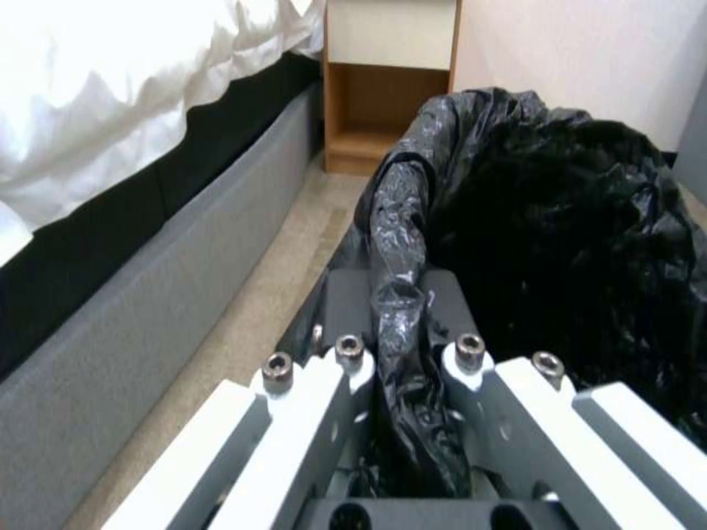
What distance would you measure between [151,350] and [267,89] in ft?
1.90

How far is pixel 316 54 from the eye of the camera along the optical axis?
1.17 metres

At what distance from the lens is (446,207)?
6.71 inches

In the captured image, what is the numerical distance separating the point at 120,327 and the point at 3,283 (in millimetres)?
150

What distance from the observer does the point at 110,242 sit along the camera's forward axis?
476mm

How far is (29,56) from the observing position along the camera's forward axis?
1.033ft

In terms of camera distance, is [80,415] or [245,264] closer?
[80,415]

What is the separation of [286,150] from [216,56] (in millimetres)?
456

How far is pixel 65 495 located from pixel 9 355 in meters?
0.17

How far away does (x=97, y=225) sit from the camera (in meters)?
0.45

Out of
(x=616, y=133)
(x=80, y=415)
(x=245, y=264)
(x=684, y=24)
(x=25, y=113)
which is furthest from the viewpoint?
(x=684, y=24)

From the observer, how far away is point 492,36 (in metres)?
1.29

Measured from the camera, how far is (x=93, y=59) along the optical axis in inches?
14.16

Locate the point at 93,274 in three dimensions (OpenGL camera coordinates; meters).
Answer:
(-0.330, -0.012, -0.452)

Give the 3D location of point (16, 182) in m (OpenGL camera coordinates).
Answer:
(-0.306, 0.054, -0.324)

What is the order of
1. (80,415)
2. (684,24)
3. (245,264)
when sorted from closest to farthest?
(80,415)
(245,264)
(684,24)

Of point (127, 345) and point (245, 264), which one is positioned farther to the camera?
point (245, 264)

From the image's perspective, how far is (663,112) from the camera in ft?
4.14

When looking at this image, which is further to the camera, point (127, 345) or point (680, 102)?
point (680, 102)

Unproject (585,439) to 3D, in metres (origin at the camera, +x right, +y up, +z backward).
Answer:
(0.042, -0.024, -0.064)

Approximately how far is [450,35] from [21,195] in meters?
1.00

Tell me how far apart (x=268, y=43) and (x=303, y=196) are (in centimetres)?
40.7

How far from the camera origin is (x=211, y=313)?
695mm
